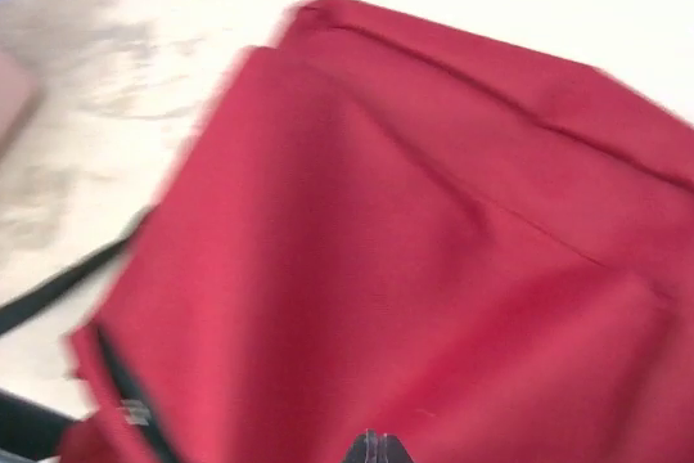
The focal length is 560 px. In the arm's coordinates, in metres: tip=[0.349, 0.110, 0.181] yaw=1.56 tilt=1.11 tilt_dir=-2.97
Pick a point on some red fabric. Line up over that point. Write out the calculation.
Red fabric: at (465, 263)
Where the gripper would land: (434, 453)
Gap right in the picture ≈ 0.009 m
Gap up in the picture ≈ 0.083 m
Picture right, in the arm's axes = (cos(yaw), sin(yaw)) = (cos(1.56), sin(1.56)) = (0.011, 1.000)
Picture up, in the arm's axes = (-sin(yaw), cos(yaw)) = (-1.000, 0.011)
Move = gap right * picture right + gap up * picture up = 0.009 * (0.011, 1.000) + 0.083 * (-1.000, 0.011) = (-0.083, 0.010) m
Target = tip + move = (0.349, 0.110) + (-0.083, 0.010) = (0.266, 0.120) m
Length of the move = sqrt((-0.083)^2 + 0.010^2) = 0.084 m
Lined up already (within 0.02 m)? 0.084 >= 0.02, so no
